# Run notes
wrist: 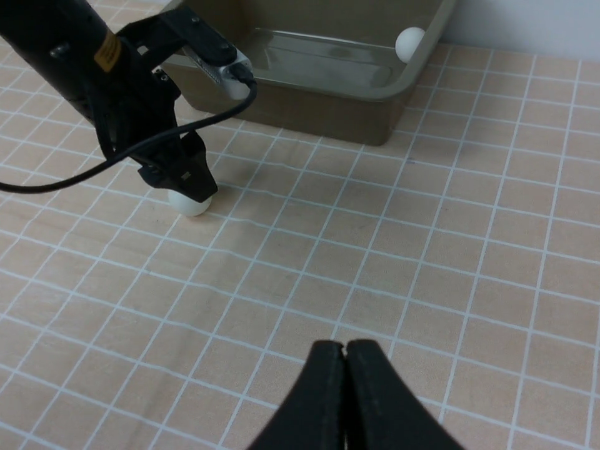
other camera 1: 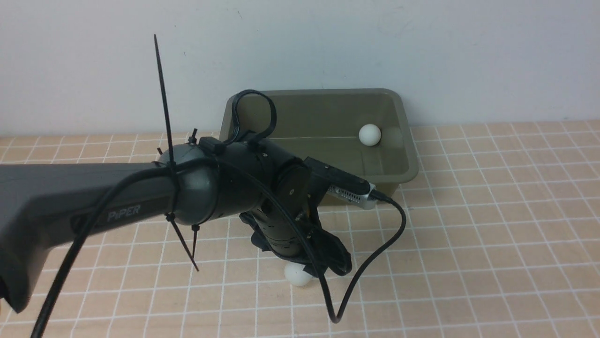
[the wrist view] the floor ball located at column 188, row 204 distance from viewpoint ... 537 millimeters.
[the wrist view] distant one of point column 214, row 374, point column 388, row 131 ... Point column 388, row 131.
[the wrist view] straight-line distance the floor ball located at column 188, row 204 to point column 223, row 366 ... 164 millimeters.
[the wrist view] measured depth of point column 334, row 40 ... 716 millimeters.
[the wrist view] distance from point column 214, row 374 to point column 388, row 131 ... 287 millimeters.
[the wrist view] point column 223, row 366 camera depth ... 449 millimeters.
